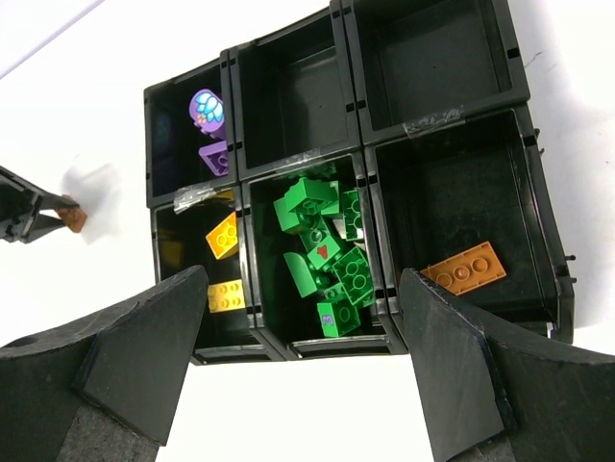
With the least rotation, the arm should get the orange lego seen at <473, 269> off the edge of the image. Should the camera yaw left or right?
left
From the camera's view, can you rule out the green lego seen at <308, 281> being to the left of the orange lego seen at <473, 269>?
no
